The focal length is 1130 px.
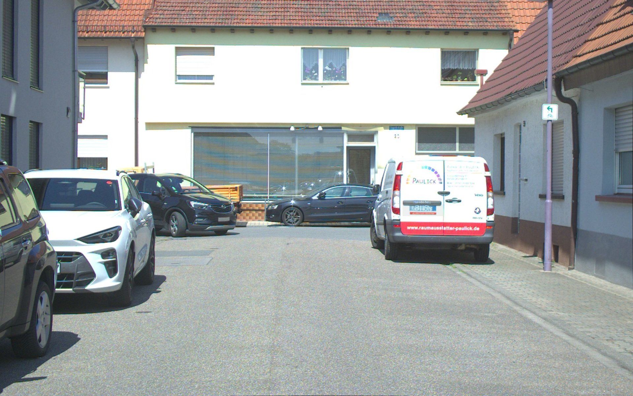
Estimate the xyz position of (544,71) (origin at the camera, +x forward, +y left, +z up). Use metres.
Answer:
(21.92, -4.46, 2.36)

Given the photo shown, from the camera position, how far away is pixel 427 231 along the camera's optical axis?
1945 centimetres

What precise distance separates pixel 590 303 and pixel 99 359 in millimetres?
6897

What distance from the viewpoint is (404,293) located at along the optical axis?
14.7m

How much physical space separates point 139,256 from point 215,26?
25424mm

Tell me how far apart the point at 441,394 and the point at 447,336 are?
9.62 ft

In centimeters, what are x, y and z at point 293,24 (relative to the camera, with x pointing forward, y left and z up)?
(3809, 69, 568)

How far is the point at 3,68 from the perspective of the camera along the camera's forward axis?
19.3 m

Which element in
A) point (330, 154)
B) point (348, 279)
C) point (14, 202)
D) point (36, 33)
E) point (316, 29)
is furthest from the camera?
point (330, 154)

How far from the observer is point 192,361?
9.06 meters

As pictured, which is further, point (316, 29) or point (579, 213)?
point (316, 29)

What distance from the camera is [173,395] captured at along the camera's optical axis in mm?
7802

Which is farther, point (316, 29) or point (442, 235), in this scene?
point (316, 29)

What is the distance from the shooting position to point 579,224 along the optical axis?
1905 cm

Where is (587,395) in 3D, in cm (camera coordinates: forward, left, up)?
(814, -196, -144)

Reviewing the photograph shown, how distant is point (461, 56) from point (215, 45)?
8393mm

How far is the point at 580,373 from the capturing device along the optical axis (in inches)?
357

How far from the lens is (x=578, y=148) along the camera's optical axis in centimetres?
1907

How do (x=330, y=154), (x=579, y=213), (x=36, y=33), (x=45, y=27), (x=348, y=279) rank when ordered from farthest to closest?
(x=330, y=154), (x=45, y=27), (x=36, y=33), (x=579, y=213), (x=348, y=279)

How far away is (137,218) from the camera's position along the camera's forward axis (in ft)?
44.7

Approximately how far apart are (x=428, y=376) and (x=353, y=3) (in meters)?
32.2

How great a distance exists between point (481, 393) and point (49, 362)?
11.7 ft

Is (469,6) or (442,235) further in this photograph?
(469,6)
